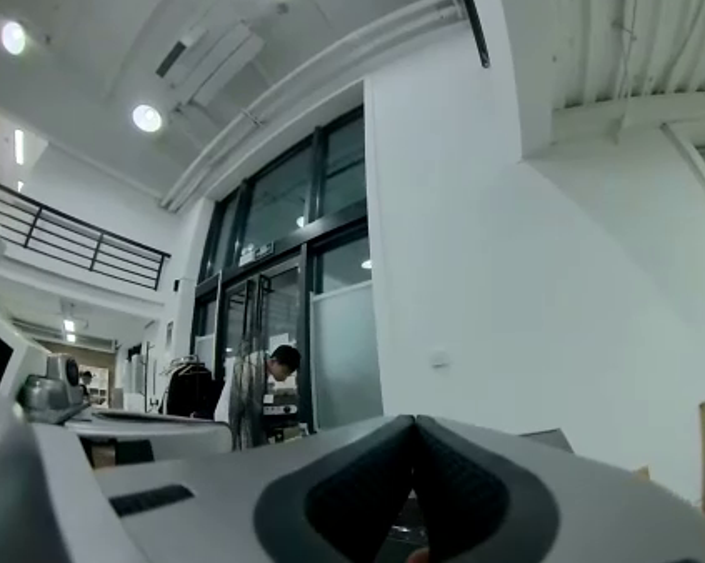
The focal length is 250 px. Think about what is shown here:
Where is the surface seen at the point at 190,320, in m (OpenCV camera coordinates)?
(-2.606, 0.589, 3.854)

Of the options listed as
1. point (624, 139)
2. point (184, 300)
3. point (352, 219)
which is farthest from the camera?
point (184, 300)

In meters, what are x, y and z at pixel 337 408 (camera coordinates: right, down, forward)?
(-0.154, 1.039, 1.959)

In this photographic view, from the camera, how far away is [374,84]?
2518mm

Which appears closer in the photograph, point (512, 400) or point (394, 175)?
point (512, 400)

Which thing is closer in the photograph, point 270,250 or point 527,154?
point 527,154

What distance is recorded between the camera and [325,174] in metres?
3.09

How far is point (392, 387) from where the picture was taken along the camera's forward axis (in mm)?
1388

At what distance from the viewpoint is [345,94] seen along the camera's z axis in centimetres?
289.3

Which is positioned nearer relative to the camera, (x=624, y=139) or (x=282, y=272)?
(x=624, y=139)

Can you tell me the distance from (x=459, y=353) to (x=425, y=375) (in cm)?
22.5

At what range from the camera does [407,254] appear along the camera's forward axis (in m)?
1.59

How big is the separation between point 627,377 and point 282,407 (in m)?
1.68

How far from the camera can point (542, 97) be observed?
2.961 ft

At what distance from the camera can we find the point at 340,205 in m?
2.74

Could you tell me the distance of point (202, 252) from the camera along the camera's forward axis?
14.161 feet

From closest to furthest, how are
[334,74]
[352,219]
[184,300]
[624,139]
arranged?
[624,139]
[352,219]
[334,74]
[184,300]

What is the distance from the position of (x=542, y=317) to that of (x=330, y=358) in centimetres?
166.4

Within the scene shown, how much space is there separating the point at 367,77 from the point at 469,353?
3296 mm

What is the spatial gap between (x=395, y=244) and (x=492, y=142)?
39.65 inches

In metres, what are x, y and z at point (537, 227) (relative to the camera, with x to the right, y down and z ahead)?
(1.012, -0.321, 1.147)

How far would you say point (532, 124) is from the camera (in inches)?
41.78

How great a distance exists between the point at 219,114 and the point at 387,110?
2969 millimetres
